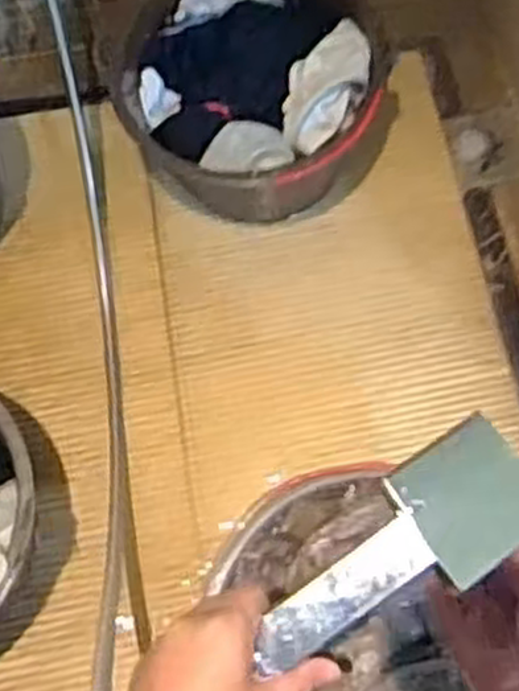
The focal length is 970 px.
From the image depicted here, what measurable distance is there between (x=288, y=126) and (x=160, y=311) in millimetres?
242

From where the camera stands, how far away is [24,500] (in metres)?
0.814

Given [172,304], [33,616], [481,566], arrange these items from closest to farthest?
1. [481,566]
2. [33,616]
3. [172,304]

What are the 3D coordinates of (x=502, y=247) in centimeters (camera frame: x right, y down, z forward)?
(26.3, -10.5, 103.5)

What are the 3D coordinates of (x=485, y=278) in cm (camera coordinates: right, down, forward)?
(23.8, -7.0, 101.2)

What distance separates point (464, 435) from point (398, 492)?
2.01 inches

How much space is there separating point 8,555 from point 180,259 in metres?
0.375

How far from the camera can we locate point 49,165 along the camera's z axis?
3.621 ft

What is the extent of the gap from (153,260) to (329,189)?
0.205m

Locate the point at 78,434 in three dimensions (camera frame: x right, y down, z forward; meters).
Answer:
(-0.177, 0.085, 0.996)

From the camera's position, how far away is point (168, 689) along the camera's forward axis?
52.1 centimetres

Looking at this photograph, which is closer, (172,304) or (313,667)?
(313,667)

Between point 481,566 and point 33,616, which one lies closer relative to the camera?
point 481,566

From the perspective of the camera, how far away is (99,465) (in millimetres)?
983

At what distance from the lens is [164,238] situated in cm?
106.3

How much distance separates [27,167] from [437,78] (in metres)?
0.477

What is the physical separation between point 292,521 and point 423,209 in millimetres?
407

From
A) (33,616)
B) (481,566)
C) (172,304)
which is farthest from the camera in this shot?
(172,304)

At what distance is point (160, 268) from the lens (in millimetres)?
1054

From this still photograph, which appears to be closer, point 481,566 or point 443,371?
point 481,566

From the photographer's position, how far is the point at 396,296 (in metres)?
1.020

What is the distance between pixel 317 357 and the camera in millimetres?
1015

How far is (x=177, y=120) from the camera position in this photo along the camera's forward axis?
3.291ft
